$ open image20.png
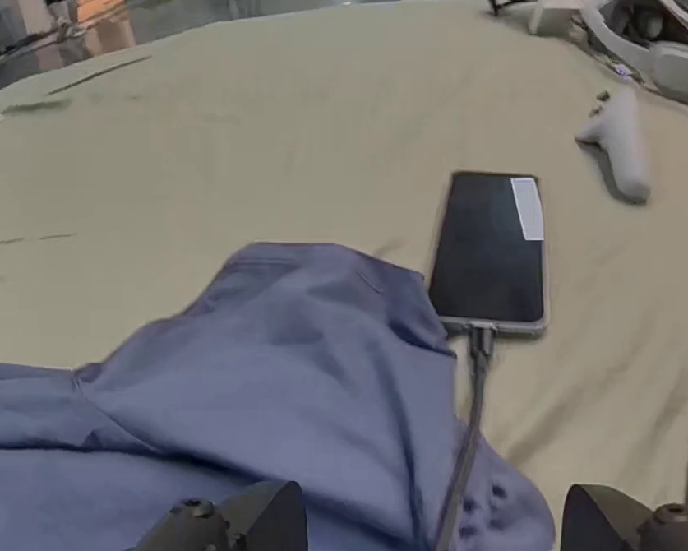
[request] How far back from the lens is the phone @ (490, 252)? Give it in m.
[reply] ~0.280 m
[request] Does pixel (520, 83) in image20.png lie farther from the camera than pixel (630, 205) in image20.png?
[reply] Yes
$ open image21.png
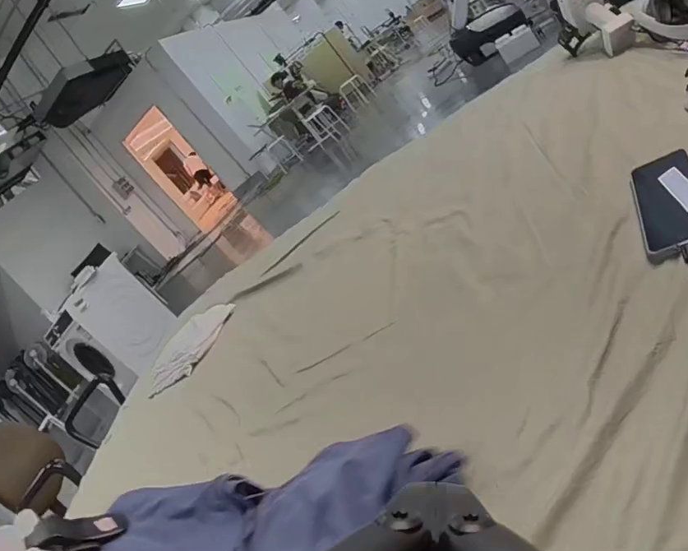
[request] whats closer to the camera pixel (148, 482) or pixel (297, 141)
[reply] Pixel (148, 482)
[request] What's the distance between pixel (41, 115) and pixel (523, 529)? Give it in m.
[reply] ~7.952 m
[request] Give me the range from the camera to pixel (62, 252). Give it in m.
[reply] ~6.950 m
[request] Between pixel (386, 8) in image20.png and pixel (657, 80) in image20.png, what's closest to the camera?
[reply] Pixel (657, 80) in image20.png
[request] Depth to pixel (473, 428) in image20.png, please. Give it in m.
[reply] ~0.193 m
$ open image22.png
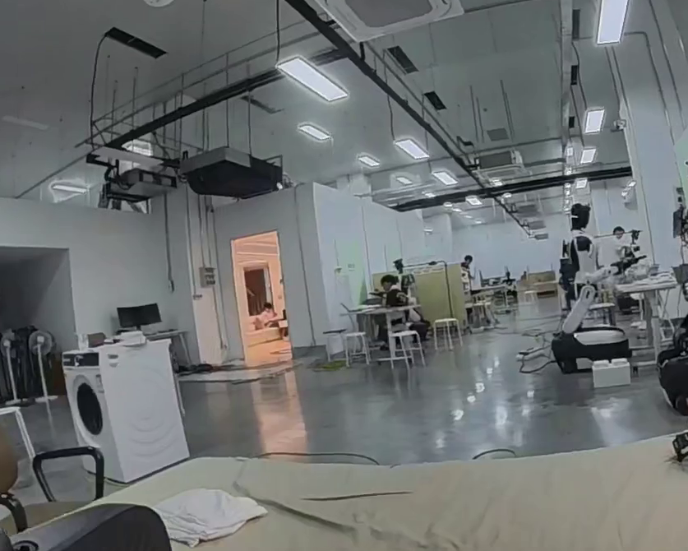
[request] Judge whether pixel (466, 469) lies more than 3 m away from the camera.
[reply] No
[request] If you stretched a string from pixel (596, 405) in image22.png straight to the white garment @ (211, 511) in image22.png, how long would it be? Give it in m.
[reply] ~2.767 m
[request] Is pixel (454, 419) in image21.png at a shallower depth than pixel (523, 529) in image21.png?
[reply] No
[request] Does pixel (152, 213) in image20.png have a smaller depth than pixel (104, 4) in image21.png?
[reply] Yes
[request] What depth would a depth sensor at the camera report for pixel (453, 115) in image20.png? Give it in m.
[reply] ~0.426 m
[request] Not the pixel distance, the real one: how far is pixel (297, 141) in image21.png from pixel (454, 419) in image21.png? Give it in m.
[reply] ~6.497 m
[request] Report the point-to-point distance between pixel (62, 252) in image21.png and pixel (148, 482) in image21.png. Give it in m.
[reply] ~7.592 m
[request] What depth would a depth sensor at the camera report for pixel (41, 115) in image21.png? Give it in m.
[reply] ~6.040 m
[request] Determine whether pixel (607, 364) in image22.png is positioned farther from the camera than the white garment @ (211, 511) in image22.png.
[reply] Yes
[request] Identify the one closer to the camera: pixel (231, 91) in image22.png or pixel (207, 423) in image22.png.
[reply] Pixel (207, 423) in image22.png
